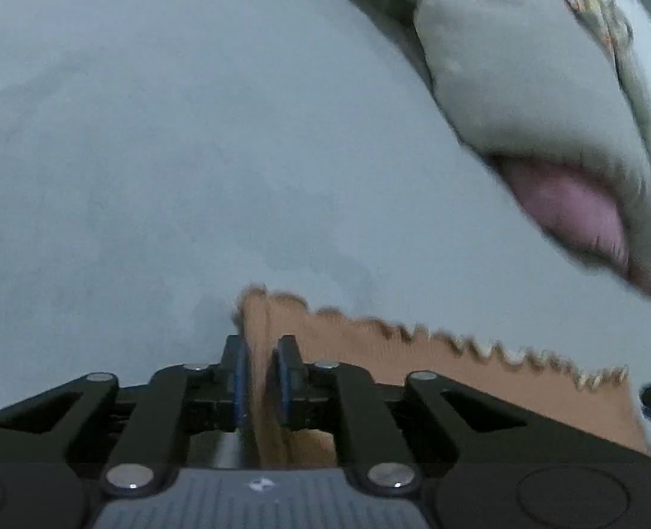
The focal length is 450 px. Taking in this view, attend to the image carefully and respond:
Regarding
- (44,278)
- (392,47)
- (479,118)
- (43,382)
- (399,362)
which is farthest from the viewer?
(392,47)

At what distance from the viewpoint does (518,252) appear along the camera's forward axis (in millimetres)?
404

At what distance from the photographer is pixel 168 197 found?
0.214 m

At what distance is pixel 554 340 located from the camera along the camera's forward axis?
34.0cm

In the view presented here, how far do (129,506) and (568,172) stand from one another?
54.1 centimetres

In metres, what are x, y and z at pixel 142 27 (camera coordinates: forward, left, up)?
(0.309, 0.147, 0.197)

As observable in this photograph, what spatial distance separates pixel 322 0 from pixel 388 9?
0.267m

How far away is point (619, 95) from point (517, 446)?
582mm

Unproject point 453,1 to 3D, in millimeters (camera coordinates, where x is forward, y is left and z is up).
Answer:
(518, -189, 353)

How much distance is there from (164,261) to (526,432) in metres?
0.163

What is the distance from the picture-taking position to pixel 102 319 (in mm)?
157

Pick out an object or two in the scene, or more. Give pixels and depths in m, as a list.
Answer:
- tan scallop-edged garment [391, 353]: 0.209 m

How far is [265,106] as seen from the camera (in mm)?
319

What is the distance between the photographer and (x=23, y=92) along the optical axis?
0.653 feet

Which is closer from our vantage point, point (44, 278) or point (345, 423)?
point (345, 423)

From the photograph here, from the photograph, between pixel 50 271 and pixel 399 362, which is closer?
pixel 50 271

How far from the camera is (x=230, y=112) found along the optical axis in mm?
290

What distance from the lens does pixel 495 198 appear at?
454 millimetres
